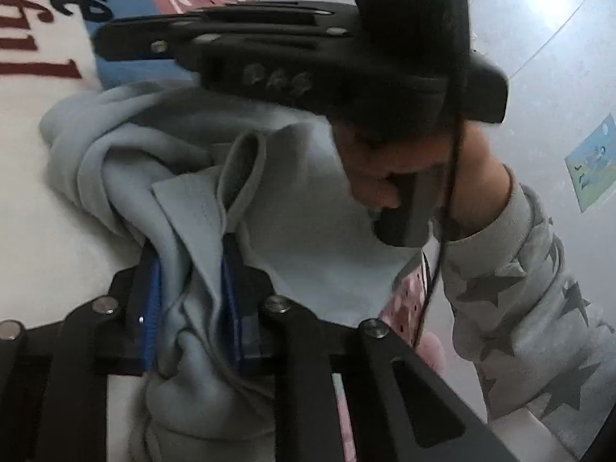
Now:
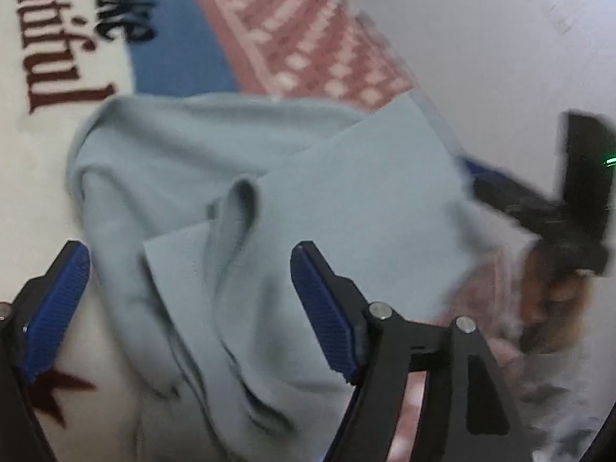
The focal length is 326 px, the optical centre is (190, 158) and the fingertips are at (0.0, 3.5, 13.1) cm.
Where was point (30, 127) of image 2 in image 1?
out of view
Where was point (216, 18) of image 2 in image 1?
[168, 9]
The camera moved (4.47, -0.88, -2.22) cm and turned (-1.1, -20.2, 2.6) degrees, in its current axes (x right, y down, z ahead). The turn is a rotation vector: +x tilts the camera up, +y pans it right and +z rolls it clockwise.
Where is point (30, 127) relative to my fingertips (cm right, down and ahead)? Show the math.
Match in image 1: out of view, so can't triangulate
Depth: about 17.1 cm
Right of the camera: about -9.2 cm
Down from the camera: about -1.8 cm
Offset = (right, down, depth) - fingertips = (-9.2, -1.8, 17.1) - (0.0, 3.5, 13.1) = (-9.2, -5.3, 4.0) cm
Between the fingers? no
